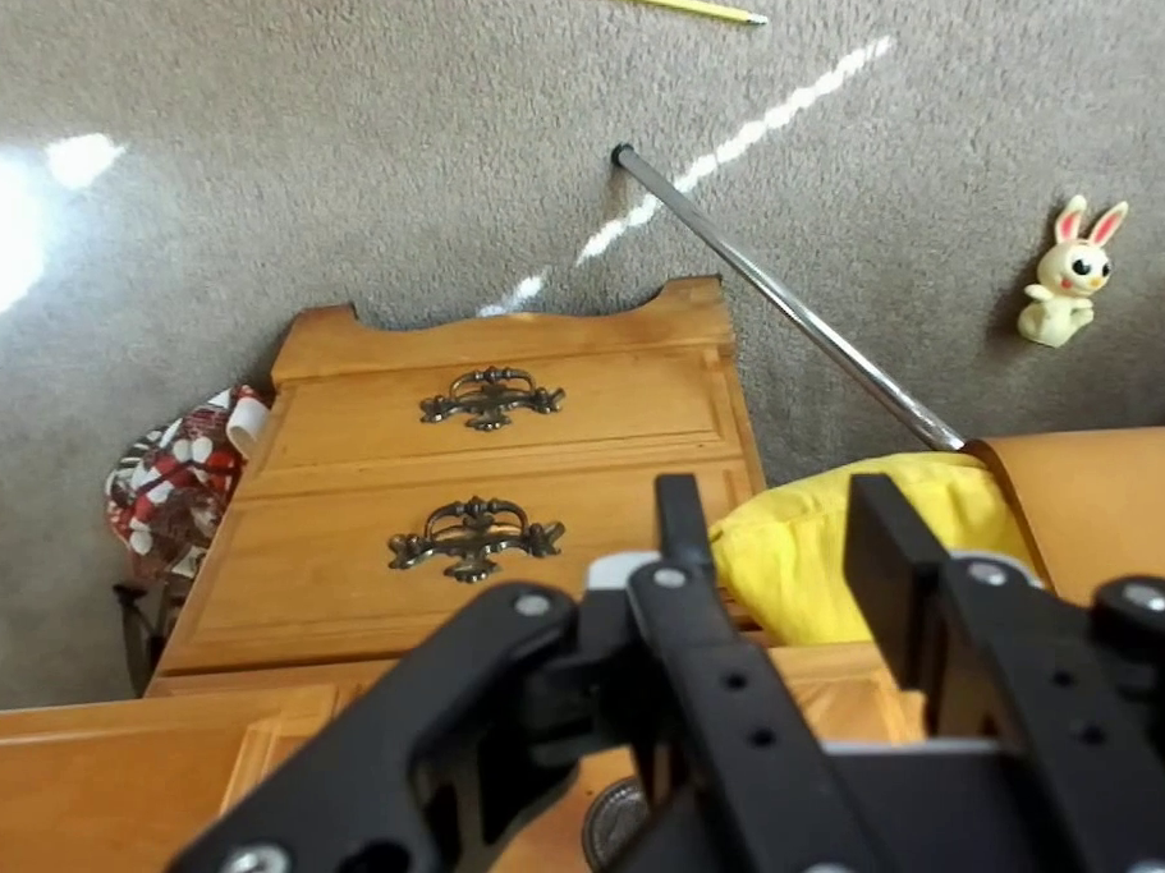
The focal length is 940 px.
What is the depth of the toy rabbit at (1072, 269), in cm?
72.8
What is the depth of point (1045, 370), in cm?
85.8
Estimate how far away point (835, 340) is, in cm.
55.3
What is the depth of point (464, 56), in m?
0.672
